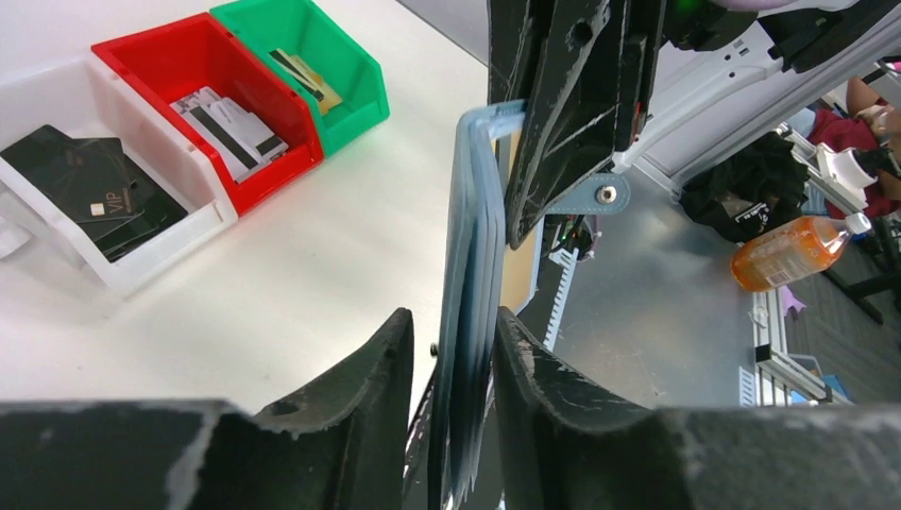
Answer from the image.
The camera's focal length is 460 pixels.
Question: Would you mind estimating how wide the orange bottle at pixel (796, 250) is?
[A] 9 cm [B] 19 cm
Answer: [A]

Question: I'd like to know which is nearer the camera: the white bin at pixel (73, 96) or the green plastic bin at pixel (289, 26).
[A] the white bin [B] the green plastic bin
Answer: [A]

